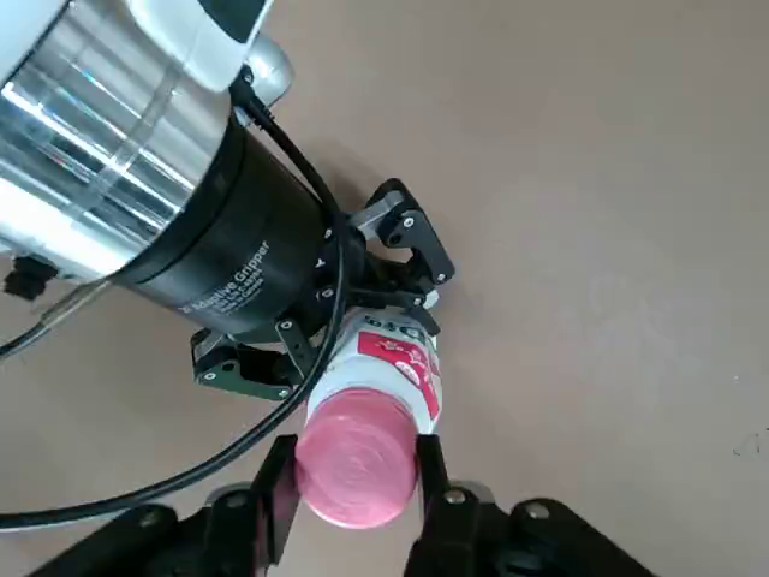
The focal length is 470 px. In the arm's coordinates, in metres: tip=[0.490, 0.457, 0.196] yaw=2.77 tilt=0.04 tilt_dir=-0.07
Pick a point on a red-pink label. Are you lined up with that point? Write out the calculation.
Red-pink label: pixel (398, 356)
Spot straight below the gripper: (360, 453)
Offset right in the image ≈ 0.012 m
Offset up in the image ≈ 0.022 m
Image right, in the arm's axes = (cos(yaw), sin(yaw)) = (cos(2.77), sin(2.77)) = (-0.932, 0.363)
Image up, in the arm's axes = (-sin(yaw), cos(yaw)) = (-0.363, -0.932)
Move = offset right * image right + offset up * image up = 0.012 * (-0.932, 0.363) + 0.022 * (-0.363, -0.932) = (-0.019, -0.016) m
Goal = tip + move = (0.490, 0.457) + (-0.019, -0.016) = (0.471, 0.441) m
Distance to move = sqrt((-0.019)^2 + (-0.016)^2) = 0.025 m
Lined up (within 0.02 m)? 0.025 >= 0.02, so no
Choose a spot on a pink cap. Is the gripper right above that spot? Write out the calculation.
Pink cap: pixel (355, 456)
Spot straight below the gripper: (360, 453)
Offset right in the image ≈ 0.000 m
Offset up in the image ≈ 0.006 m
Image right, in the arm's axes = (cos(yaw), sin(yaw)) = (cos(2.77), sin(2.77)) = (-0.932, 0.363)
Image up, in the arm's axes = (-sin(yaw), cos(yaw)) = (-0.363, -0.932)
Move = offset right * image right + offset up * image up = 0.000 * (-0.932, 0.363) + 0.006 * (-0.363, -0.932) = (-0.002, -0.006) m
Goal = tip + move = (0.490, 0.457) + (-0.002, -0.006) = (0.488, 0.451) m
Distance to move = sqrt((-0.002)^2 + (-0.006)^2) = 0.006 m
Lined up (within 0.02 m)? 0.006 < 0.02, so yes
